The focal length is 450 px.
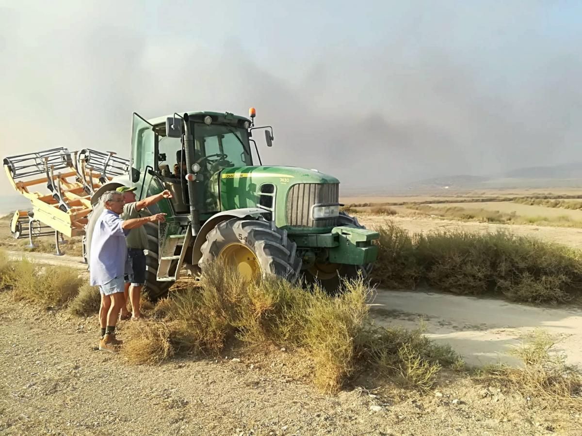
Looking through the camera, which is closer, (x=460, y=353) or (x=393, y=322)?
(x=460, y=353)

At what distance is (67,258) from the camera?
1314 centimetres

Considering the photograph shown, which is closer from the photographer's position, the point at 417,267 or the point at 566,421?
the point at 566,421

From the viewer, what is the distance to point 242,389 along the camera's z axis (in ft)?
13.5

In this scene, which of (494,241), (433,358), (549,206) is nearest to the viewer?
(433,358)

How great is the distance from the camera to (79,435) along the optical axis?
332 cm

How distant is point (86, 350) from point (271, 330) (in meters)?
2.19

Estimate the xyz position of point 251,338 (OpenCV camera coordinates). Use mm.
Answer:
(-433, 1326, 4977)

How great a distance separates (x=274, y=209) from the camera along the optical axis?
22.0ft

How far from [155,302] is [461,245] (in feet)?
18.3

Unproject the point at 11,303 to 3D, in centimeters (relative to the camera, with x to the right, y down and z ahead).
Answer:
(-464, 142, 754)

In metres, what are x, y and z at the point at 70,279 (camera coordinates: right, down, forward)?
(-3.68, 1.03, 7.57)

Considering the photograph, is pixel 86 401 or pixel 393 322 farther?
pixel 393 322

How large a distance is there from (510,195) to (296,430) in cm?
7762

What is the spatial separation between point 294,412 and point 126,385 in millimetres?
1668

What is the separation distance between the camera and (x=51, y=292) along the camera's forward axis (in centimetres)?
726

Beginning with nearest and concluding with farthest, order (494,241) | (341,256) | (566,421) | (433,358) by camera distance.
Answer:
(566,421) → (433,358) → (341,256) → (494,241)

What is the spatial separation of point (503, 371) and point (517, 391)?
0.29 m

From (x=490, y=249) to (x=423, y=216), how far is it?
686 inches

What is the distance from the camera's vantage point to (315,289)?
5.12 m

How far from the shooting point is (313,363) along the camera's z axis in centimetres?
443

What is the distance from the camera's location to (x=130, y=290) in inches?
247

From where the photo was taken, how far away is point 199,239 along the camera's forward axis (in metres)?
6.39
